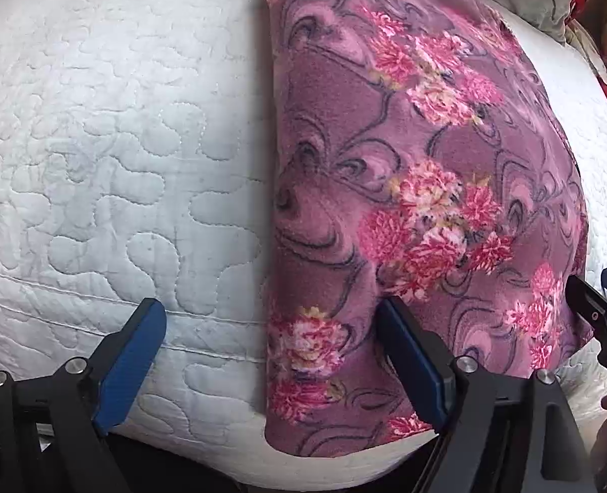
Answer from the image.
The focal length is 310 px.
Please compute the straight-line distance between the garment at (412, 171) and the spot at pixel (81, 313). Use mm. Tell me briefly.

Roughly 136 millimetres.

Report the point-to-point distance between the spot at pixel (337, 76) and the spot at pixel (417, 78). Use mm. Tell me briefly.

Close to 38 millimetres.

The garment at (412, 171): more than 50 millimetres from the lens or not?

yes

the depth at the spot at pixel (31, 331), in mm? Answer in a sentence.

Its depth is about 90 millimetres.

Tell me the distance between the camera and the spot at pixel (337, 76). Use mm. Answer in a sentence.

The depth is 96 millimetres.

